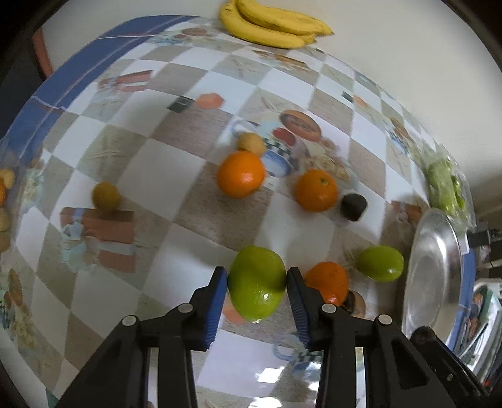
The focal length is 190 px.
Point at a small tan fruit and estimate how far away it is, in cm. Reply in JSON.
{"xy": [250, 142], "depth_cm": 15.1}
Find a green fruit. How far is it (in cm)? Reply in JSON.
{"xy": [257, 276], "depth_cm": 11.5}
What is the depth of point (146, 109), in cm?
16.0
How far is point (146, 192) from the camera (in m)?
0.144
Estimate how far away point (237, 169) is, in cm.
13.1
